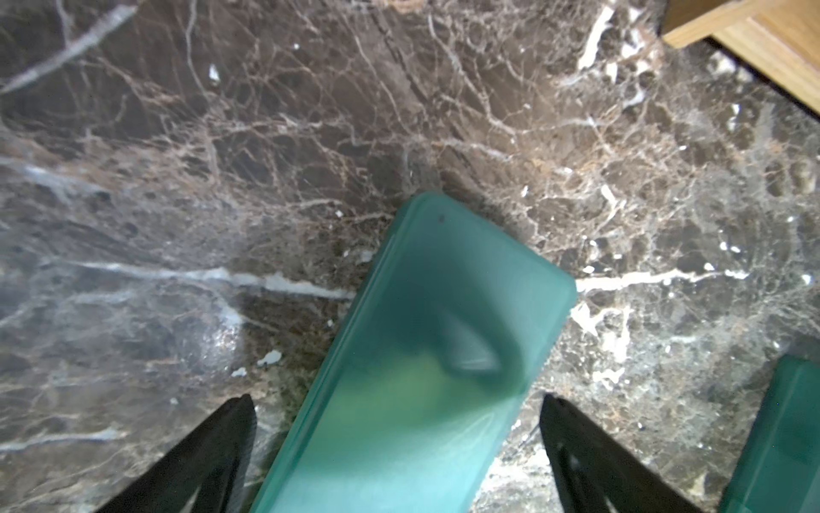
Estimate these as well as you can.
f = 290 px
Prompt: Do we move right or left to line up with the green case seen at (x=442, y=344)?
Response: Right.

Prompt: Camera-to-green case seen at (x=442, y=344) range? Roughly is fine.
Response: Roughly 9cm.

